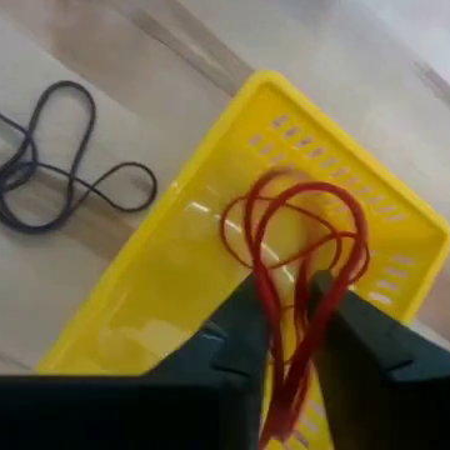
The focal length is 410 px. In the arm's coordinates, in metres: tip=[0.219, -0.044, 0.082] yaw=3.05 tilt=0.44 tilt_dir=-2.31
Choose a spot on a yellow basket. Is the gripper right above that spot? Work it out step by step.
Yellow basket: at (174, 274)
Where the gripper would land: (226, 257)
Offset right in the picture ≈ -0.025 m
Offset up in the picture ≈ -0.008 m
Picture right, in the arm's axes = (cos(yaw), sin(yaw)) = (cos(3.05), sin(3.05)) = (-0.996, 0.091)
Picture up, in the arm's axes = (-sin(yaw), cos(yaw)) = (-0.091, -0.996)
Move = offset right × picture right + offset up × picture up = -0.025 × (-0.996, 0.091) + (-0.008) × (-0.091, -0.996) = (0.026, 0.006) m
New position = tip + move = (0.219, -0.044) + (0.026, 0.006) = (0.245, -0.038) m
Distance to move = √(0.026² + 0.006²) = 0.027 m
Lined up (within 0.02 m)? 0.027 ≥ 0.02, so no
